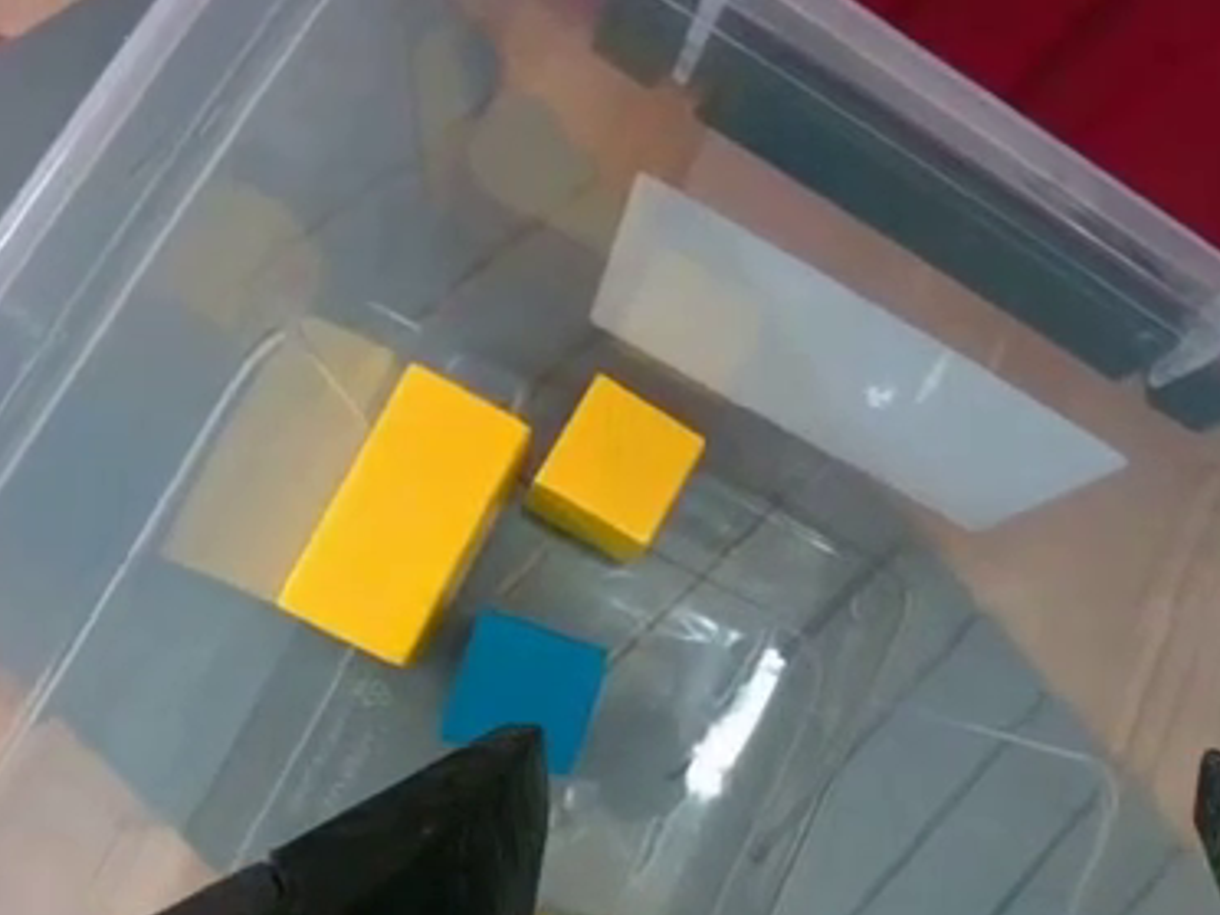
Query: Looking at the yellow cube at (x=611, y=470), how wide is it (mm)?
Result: 30 mm.
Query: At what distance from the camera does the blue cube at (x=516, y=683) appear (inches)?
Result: 10.0 in.
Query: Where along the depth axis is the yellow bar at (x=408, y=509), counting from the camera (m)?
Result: 0.233 m.
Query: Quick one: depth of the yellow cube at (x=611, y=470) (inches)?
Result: 9.8 in.
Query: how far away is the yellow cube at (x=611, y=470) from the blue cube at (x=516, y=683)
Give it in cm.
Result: 5.6 cm.
